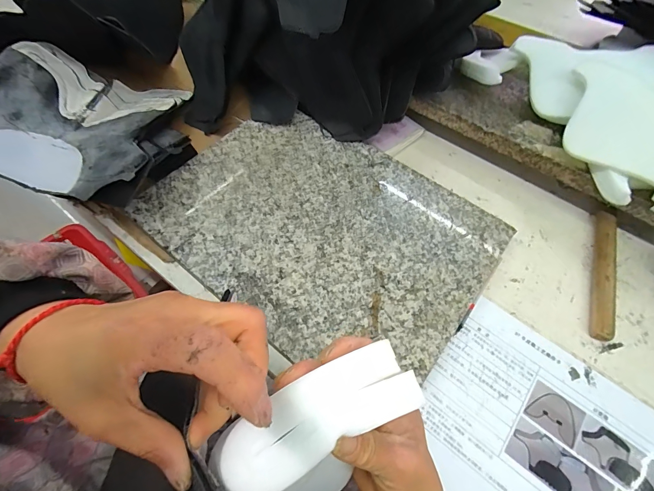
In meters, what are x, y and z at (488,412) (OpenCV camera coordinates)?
(0.162, 0.167, 0.331)

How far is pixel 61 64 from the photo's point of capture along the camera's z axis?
481 millimetres

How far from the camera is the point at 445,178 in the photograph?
1.593 feet

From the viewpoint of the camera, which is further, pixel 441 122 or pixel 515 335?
pixel 441 122

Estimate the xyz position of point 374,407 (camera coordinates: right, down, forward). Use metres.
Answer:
(0.026, 0.091, 0.185)

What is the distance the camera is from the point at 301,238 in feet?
1.301

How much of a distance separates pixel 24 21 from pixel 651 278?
89.2 centimetres

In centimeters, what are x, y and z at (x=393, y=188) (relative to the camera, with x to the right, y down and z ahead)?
(8.9, -7.7, 44.1)

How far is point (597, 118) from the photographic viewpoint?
1.353ft

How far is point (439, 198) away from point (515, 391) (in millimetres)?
237

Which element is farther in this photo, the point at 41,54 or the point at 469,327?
the point at 41,54

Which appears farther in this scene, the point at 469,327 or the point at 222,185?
the point at 222,185

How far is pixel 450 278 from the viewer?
0.378 m

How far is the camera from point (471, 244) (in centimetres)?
40.2

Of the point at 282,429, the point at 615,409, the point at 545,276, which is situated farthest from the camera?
the point at 545,276

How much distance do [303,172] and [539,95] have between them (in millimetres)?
343

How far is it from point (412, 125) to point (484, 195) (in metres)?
0.153

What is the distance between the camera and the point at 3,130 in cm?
43.0

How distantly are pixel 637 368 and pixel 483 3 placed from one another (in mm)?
458

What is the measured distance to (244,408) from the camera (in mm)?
128

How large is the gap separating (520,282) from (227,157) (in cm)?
41.4

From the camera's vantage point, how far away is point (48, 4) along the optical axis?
47.0cm

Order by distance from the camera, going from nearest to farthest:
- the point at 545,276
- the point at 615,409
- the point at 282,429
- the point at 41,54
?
the point at 282,429 < the point at 615,409 < the point at 545,276 < the point at 41,54
